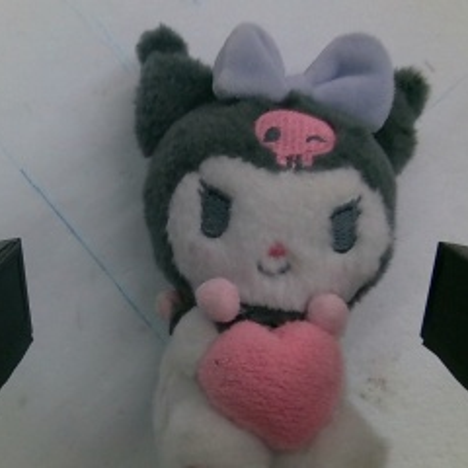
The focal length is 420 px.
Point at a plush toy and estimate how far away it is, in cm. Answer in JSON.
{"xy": [279, 149], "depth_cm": 9.8}
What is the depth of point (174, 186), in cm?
10.2
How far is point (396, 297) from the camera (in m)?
0.145
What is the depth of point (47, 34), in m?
0.157
